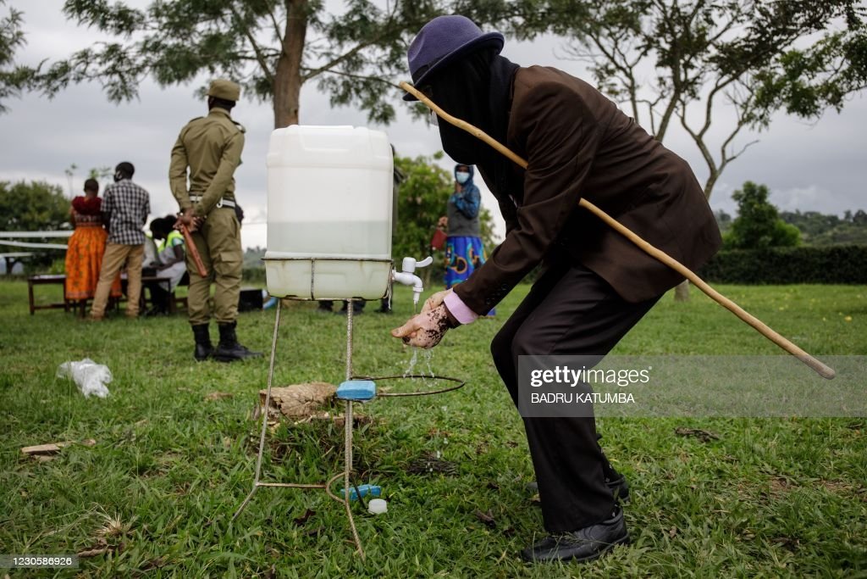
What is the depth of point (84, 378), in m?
4.793
